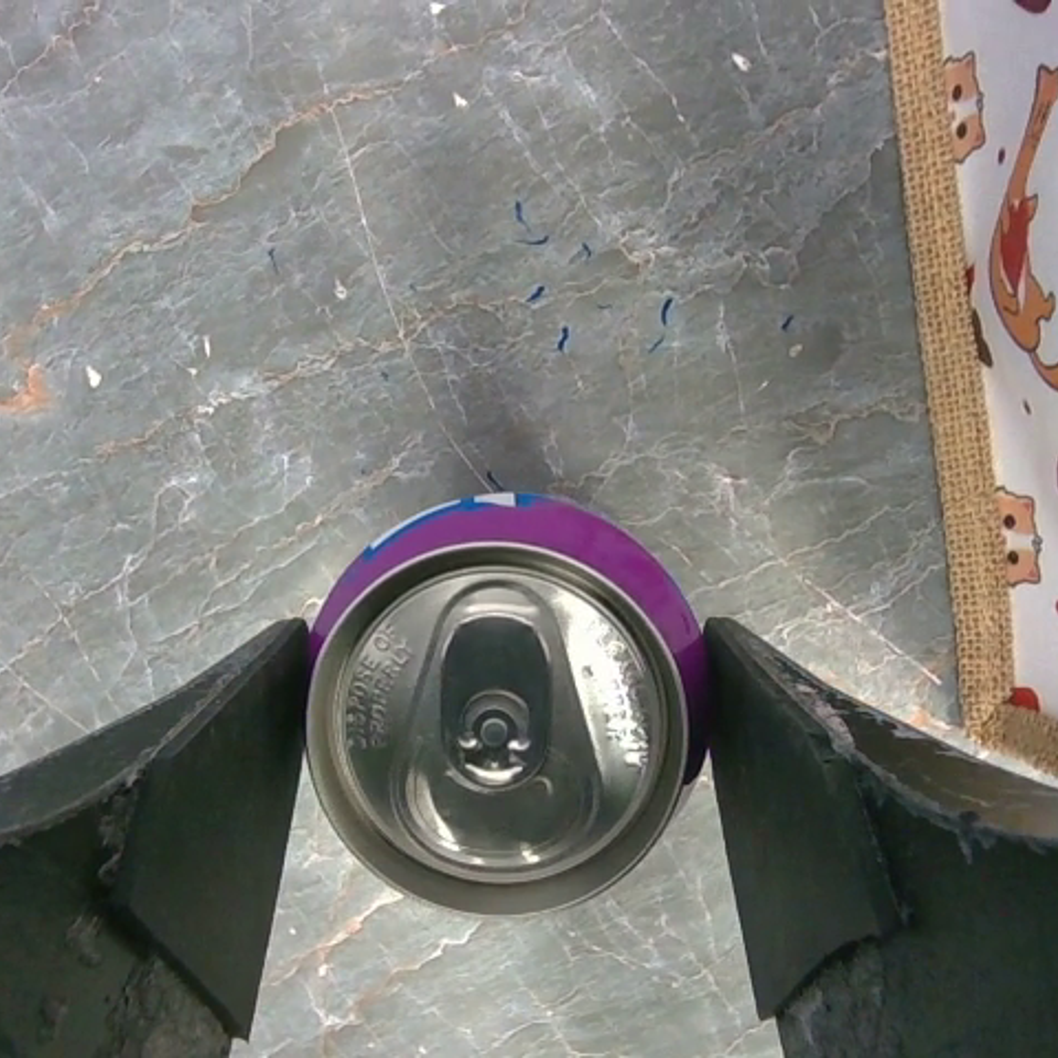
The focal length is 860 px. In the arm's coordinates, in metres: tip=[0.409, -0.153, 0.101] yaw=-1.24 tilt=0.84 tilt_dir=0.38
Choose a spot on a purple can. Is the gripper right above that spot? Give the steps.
Purple can: pixel (508, 695)
Where the gripper would land: (504, 638)
Error right in the picture ≈ 0.002 m
Error up in the picture ≈ -0.004 m
Picture right, in the arm's axes = (cos(yaw), sin(yaw)) = (cos(-1.24), sin(-1.24)) = (0.325, -0.946)
Picture up, in the arm's axes = (-sin(yaw), cos(yaw)) = (0.946, 0.325)
Move = error right × picture right + error up × picture up = 0.002 × (0.325, -0.946) + (-0.004) × (0.946, 0.325) = (-0.003, -0.003) m
Goal = tip + move = (0.409, -0.153) + (-0.003, -0.003) = (0.406, -0.156) m
Distance to move = √((-0.003)² + (-0.003)²) = 0.004 m
Lined up (within 0.02 m)? 0.004 < 0.02, so yes
